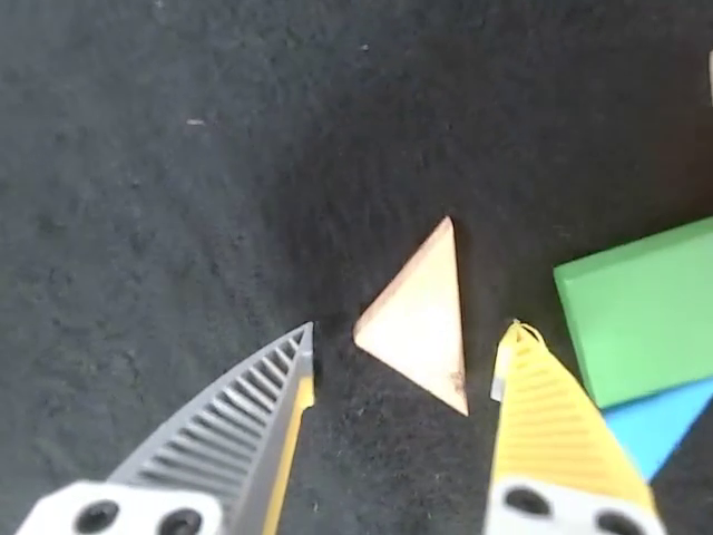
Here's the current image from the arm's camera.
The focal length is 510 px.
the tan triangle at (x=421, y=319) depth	11.7 cm
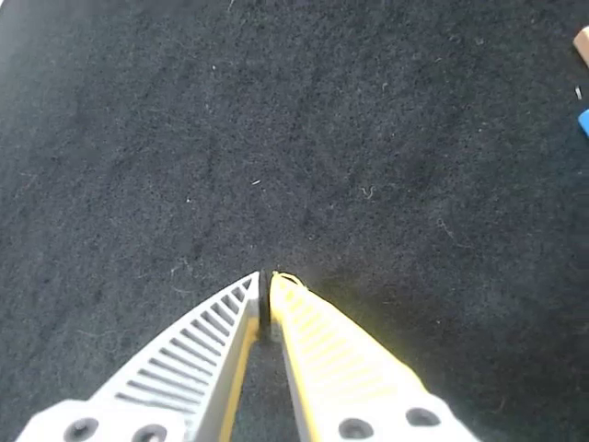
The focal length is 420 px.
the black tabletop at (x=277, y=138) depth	15.2 cm
